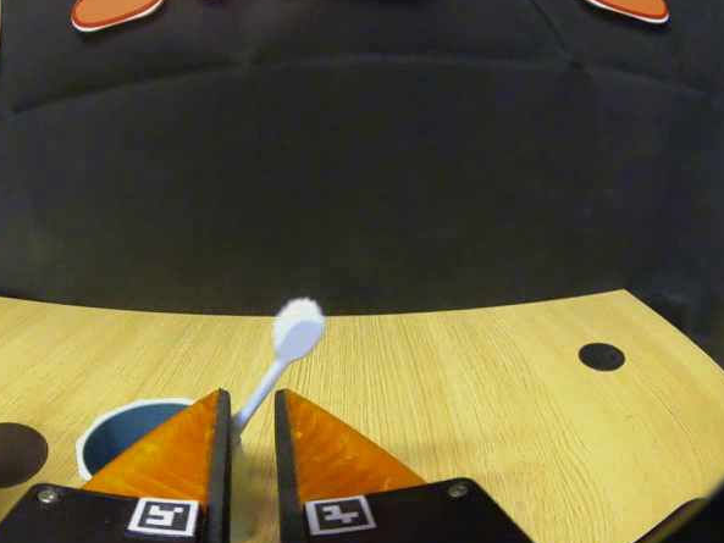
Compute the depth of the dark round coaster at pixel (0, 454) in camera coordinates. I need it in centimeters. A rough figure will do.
18 centimeters.

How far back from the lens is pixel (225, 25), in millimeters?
277 millimeters.

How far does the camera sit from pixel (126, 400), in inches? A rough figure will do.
12 inches.

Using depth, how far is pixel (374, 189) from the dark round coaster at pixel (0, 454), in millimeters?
442 millimeters.

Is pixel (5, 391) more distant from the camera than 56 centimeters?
No.

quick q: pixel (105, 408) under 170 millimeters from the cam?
No.

